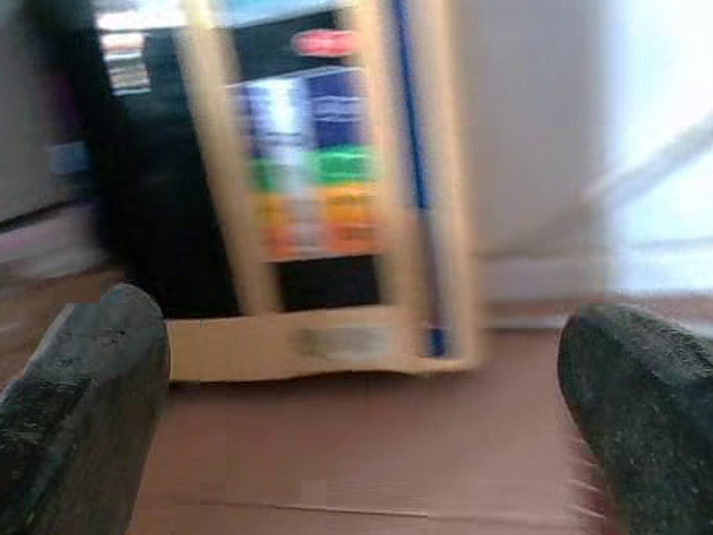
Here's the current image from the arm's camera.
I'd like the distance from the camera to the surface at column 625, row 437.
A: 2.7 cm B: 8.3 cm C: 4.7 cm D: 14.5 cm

B

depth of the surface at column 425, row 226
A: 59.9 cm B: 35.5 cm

B

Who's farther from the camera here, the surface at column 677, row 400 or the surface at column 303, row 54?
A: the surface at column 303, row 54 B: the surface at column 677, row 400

A

